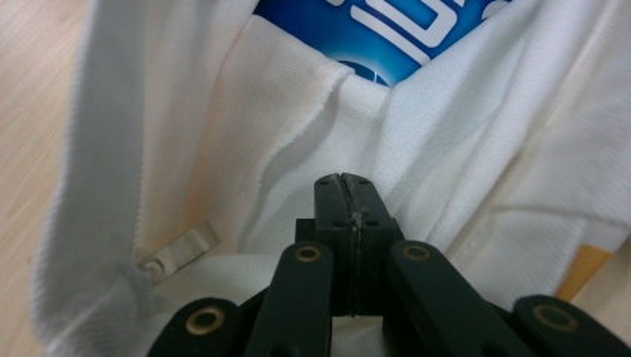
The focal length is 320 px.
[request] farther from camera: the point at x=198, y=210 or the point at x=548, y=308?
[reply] point at x=198, y=210
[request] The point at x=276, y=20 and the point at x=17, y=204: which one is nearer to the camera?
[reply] point at x=276, y=20
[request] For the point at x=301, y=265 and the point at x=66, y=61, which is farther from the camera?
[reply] point at x=66, y=61
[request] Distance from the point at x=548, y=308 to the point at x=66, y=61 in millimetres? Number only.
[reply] 312
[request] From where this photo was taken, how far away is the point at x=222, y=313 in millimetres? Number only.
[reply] 58
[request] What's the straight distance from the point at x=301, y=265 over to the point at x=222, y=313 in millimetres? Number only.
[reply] 18
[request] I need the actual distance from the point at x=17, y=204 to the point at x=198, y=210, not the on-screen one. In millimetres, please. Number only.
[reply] 154
